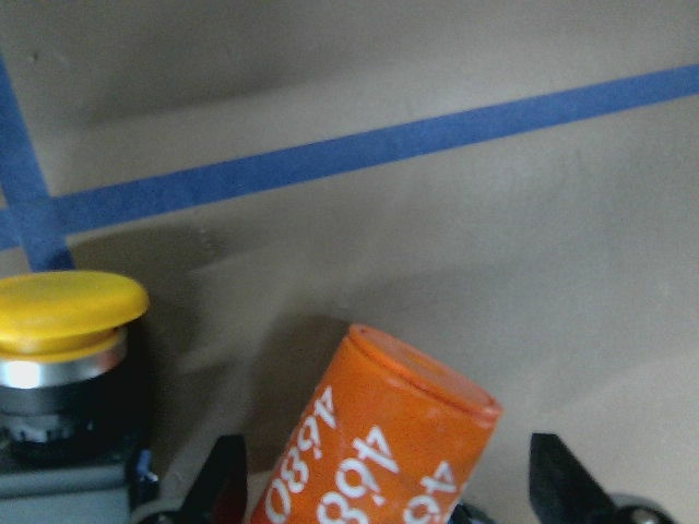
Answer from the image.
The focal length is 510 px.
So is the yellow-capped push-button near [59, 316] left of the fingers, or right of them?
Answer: Confirmed: left.
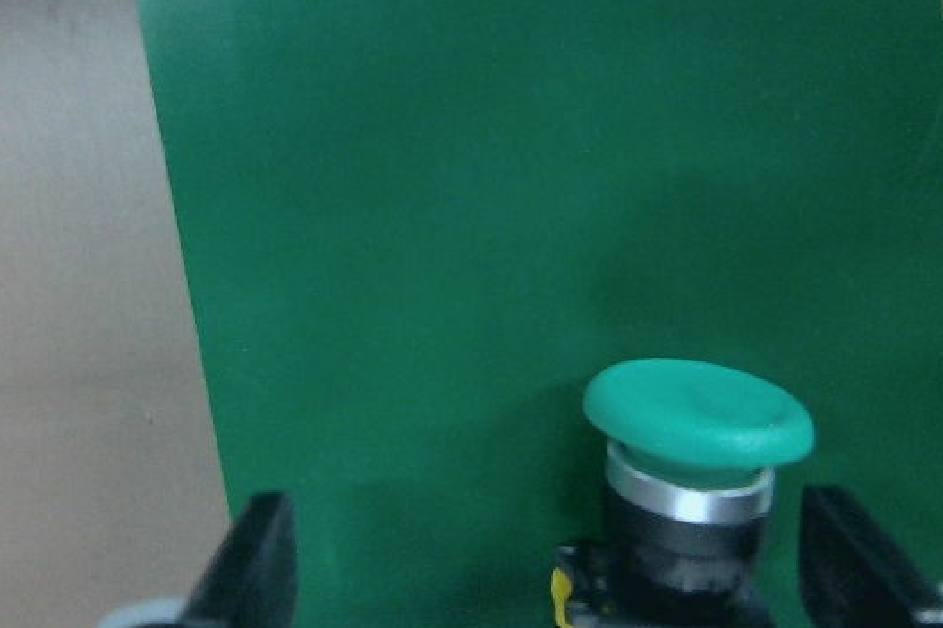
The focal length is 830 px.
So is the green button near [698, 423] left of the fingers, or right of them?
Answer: Confirmed: right.
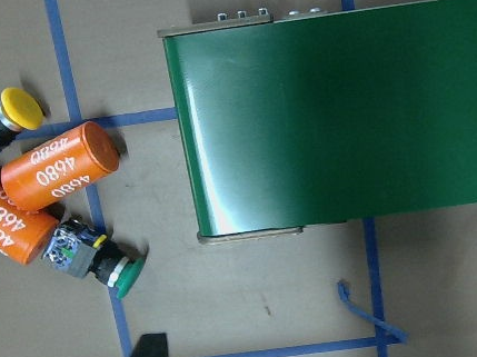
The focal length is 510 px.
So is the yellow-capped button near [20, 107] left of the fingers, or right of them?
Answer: Confirmed: left.
